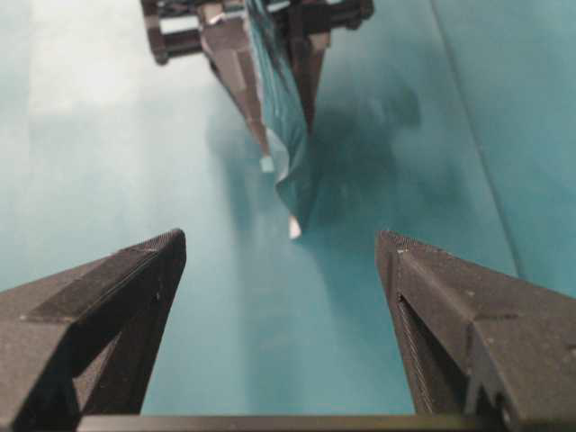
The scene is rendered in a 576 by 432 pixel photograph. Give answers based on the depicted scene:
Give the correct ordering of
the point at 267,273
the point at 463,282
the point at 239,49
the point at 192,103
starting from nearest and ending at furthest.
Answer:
1. the point at 463,282
2. the point at 239,49
3. the point at 267,273
4. the point at 192,103

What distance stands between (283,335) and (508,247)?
0.161 metres

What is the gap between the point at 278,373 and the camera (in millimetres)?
374

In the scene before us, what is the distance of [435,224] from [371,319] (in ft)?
0.262

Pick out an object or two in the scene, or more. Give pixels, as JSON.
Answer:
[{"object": "bag", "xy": [288, 153]}]

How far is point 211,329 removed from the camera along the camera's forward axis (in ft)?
1.272

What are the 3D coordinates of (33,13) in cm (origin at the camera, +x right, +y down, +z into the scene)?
(-21.2, -17.8, 49.3)

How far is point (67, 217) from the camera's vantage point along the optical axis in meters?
0.424

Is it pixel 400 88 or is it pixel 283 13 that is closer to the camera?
pixel 283 13

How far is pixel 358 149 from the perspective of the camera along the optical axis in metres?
0.426

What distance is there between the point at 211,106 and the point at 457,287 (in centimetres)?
37.0

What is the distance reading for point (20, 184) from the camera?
436 mm

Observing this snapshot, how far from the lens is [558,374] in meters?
0.077

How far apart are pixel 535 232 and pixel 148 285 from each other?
33.2cm

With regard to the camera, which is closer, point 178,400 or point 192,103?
point 178,400

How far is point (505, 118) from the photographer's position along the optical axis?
1.400ft

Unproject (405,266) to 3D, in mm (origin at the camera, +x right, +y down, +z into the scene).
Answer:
(25, 9, 123)

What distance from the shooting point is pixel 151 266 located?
0.422 ft
